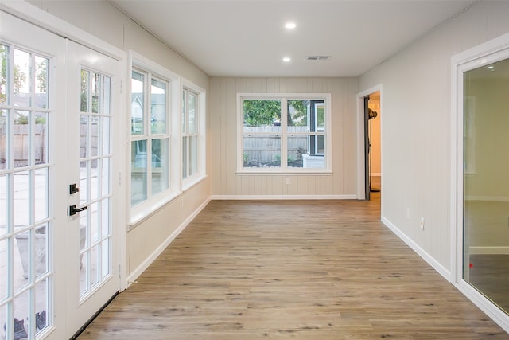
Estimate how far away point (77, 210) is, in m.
2.24
